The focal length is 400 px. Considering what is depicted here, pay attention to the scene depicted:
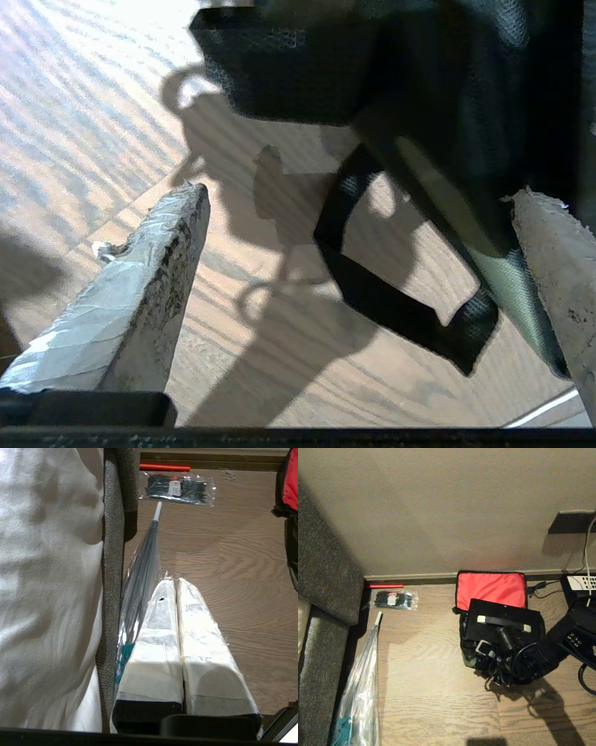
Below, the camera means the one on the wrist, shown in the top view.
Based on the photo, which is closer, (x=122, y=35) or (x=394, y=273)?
(x=122, y=35)

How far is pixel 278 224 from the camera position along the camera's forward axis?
0.296 metres

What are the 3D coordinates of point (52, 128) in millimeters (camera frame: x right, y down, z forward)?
(-143, -56, 243)

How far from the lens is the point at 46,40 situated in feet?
0.707

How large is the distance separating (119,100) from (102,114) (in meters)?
0.014

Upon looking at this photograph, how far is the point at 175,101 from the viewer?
0.781 feet

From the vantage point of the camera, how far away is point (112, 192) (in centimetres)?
27.1

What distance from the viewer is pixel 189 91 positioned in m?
0.236

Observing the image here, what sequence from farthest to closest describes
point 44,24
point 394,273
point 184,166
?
1. point 394,273
2. point 184,166
3. point 44,24

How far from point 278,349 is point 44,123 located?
10.38 inches

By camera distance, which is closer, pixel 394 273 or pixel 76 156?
pixel 76 156

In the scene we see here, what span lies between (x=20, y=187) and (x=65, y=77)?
83mm

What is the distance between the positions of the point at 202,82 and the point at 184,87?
0.43 inches

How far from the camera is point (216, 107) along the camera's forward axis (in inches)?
9.52

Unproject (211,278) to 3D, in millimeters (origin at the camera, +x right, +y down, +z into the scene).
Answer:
(-68, 43, 324)

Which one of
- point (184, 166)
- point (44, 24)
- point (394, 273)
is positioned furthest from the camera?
point (394, 273)

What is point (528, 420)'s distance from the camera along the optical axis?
0.526 metres

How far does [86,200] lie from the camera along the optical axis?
0.899 feet

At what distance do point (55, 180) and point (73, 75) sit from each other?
7.2cm

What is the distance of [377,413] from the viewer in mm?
476

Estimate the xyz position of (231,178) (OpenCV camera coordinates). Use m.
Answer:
(-0.044, -0.031, 0.271)

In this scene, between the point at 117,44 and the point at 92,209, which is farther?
the point at 92,209

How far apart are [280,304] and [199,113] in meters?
0.177
